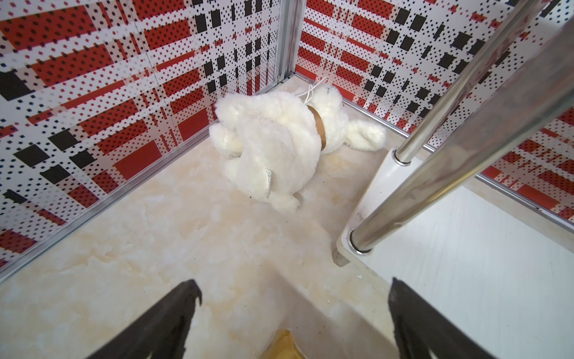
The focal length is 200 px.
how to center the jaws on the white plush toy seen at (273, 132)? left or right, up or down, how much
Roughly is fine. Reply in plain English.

The offset is 1 inch left and 1 inch up.

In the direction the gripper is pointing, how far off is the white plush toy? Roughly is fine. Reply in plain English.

Roughly 7 inches ahead of the tips.

